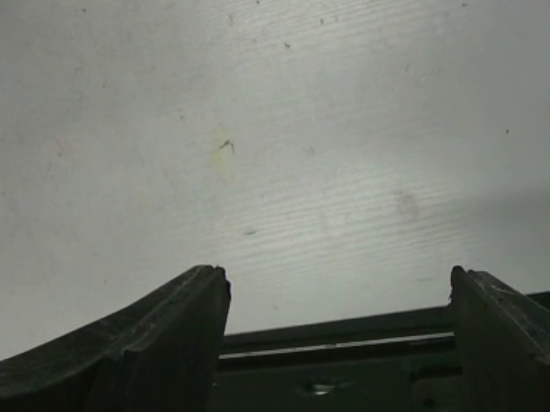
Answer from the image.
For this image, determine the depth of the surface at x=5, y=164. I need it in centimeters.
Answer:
34.8
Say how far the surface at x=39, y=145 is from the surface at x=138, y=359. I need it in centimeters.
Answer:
27.7
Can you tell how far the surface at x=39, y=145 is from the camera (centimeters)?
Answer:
33.7
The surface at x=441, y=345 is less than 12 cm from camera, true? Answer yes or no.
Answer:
no
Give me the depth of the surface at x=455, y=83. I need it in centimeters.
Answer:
25.5
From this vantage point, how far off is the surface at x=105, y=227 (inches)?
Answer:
13.3
